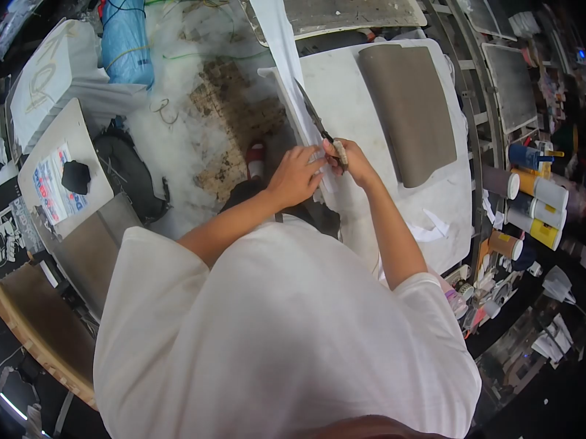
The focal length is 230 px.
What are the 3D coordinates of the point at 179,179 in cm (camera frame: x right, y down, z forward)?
(-68.4, -24.0, 123.0)

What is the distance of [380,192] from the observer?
1.364ft

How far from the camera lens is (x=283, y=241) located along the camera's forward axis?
0.384 meters

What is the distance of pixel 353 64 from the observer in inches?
18.07

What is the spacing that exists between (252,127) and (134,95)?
68.7cm

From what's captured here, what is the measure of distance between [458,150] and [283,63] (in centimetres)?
60.1

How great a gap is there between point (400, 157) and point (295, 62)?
1.158ft

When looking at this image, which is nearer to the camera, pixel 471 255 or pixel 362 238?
pixel 362 238

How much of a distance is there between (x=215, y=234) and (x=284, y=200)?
157 mm

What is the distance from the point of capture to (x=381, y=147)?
0.546 meters

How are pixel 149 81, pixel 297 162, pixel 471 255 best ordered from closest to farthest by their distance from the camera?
1. pixel 297 162
2. pixel 471 255
3. pixel 149 81

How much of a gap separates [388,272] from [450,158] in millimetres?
465

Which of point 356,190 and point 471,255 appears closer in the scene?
point 356,190

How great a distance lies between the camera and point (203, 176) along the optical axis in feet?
4.151

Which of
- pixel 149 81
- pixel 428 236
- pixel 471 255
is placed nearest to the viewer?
pixel 428 236

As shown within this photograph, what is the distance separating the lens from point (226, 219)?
1.342ft

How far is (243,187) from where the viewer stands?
1.021 metres

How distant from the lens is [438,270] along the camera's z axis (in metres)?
0.740

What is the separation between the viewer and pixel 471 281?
83.8 cm

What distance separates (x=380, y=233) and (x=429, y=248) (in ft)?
1.409

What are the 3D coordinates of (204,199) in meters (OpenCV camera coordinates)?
(-0.538, -0.119, 1.306)

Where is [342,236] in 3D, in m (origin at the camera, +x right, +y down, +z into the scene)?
(0.138, 0.048, 0.621)

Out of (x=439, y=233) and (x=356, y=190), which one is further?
(x=439, y=233)
